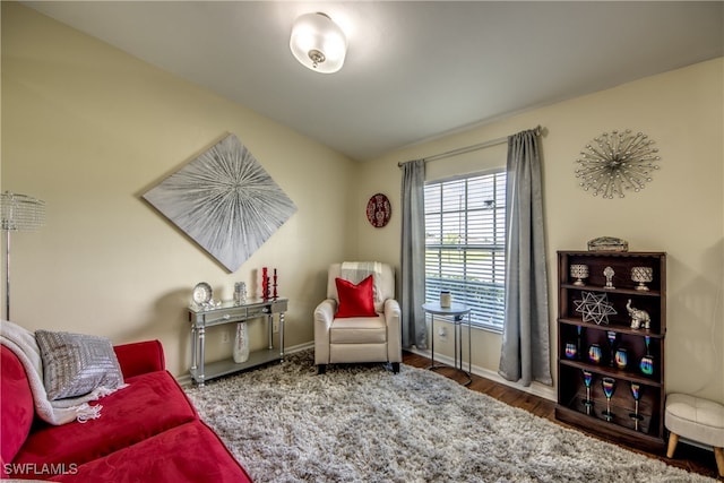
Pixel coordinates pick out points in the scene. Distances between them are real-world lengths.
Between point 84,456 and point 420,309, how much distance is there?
2745mm

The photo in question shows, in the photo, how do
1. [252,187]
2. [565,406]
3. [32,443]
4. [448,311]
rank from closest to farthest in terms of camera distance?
1. [32,443]
2. [565,406]
3. [448,311]
4. [252,187]

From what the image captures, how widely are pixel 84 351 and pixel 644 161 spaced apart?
366cm

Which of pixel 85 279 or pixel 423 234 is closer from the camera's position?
pixel 85 279

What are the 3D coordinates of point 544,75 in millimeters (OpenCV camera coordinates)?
(1290, -1175, 2057)

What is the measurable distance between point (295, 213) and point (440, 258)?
175 centimetres

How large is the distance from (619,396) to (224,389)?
3.06 meters

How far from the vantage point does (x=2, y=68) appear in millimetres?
1973

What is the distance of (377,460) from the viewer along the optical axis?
5.42 ft

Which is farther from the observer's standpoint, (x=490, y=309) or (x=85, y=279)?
(x=490, y=309)

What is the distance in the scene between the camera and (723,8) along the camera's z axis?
1.48 meters

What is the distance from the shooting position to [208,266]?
285cm

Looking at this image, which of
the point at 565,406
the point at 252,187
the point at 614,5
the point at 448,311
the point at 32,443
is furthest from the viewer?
the point at 252,187

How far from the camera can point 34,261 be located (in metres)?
2.05

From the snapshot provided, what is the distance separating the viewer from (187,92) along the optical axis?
273cm

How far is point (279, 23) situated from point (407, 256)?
2407 millimetres

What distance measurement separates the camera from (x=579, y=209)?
2.24 meters

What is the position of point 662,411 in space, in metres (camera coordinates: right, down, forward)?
(1.81, 1.02, 1.76)

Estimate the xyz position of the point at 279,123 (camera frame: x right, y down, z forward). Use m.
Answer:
(-0.94, -1.35, 3.33)

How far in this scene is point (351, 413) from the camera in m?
2.11

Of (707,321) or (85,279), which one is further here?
(85,279)

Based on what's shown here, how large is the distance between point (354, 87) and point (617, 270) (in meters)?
2.47

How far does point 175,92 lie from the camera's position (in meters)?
2.67
